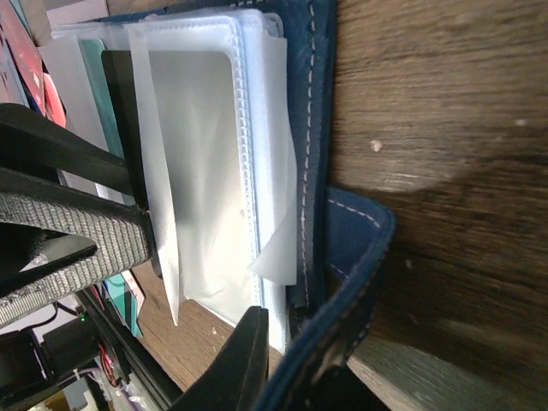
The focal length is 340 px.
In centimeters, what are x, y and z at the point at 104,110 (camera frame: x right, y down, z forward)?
(-6.2, -3.5, 12.2)

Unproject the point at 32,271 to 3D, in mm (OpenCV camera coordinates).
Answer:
(-75, 21, 104)

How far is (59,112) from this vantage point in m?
0.231

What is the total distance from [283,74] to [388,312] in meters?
0.057

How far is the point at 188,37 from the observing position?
0.077 meters

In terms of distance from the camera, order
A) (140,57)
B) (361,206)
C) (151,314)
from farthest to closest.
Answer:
(151,314) → (140,57) → (361,206)

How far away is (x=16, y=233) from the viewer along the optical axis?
13.7 cm

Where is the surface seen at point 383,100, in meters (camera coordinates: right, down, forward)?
(0.020, -0.019, 0.060)

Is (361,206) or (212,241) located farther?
(212,241)

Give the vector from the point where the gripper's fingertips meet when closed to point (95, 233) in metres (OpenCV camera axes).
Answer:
(-0.054, -0.026, 0.003)

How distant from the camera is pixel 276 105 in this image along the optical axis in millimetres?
68

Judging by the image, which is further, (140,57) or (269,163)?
(140,57)

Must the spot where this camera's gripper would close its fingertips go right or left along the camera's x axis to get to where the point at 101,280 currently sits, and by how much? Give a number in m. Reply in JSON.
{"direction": "left", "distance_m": 0.056}

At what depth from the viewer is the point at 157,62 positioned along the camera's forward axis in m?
0.089

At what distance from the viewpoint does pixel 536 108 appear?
0.045 meters

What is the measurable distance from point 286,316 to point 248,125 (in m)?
0.052

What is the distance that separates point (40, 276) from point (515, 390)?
4.83 inches

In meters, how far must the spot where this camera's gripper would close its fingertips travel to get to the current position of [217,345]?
0.083

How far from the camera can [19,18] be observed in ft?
0.747

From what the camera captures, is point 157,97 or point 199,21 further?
point 157,97

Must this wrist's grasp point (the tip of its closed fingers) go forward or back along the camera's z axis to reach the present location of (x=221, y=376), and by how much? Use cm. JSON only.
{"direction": "back", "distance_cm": 3.7}

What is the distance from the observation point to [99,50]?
0.353 feet

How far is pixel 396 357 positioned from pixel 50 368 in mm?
492

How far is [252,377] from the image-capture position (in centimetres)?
6.1

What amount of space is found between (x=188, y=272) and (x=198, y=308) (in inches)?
2.13

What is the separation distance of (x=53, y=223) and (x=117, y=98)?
4.3 cm

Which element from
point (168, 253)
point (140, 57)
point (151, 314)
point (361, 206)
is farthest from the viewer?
point (151, 314)
